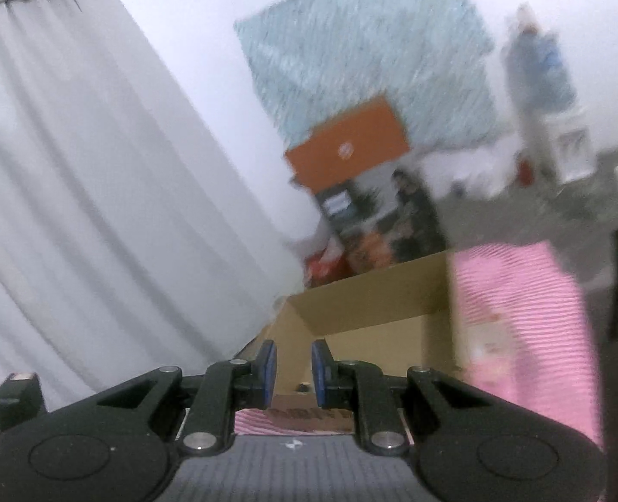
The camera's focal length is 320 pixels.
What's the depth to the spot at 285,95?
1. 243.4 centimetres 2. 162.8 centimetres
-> 2.
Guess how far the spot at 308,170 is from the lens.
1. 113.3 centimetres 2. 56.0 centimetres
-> 1.
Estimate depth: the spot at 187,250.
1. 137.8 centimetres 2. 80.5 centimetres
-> 1.
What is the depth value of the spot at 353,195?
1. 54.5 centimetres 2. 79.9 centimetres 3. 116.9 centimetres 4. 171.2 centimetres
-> 3.
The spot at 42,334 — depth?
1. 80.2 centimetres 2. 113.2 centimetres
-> 1.
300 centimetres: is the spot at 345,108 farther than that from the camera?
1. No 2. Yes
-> 1.
